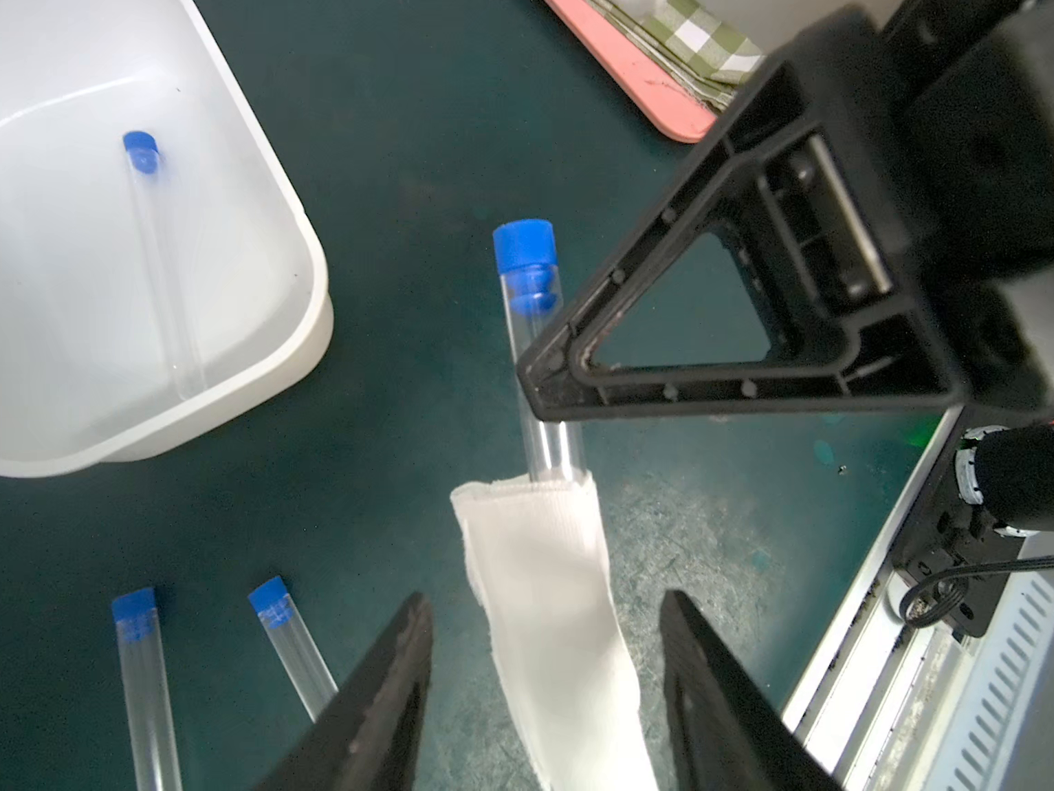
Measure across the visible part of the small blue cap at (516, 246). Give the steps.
Physical size ≈ 1.5 cm
Edge pixels: (495, 250), (554, 239)
Apparent size = √((554 - 495)² + (250 - 239)²) = 60 px
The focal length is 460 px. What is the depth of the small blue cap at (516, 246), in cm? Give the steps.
Distance = focal length · physical size / apparent size = 460 · 1.5 / 60 = 11.5 cm
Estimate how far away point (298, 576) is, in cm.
24.6
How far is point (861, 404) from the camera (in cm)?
8.3
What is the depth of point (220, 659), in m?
0.23
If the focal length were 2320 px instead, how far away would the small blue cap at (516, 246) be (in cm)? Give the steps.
Distance = focal length · physical size / apparent size = 2320 · 1.5 / 60 = 58.0 cm
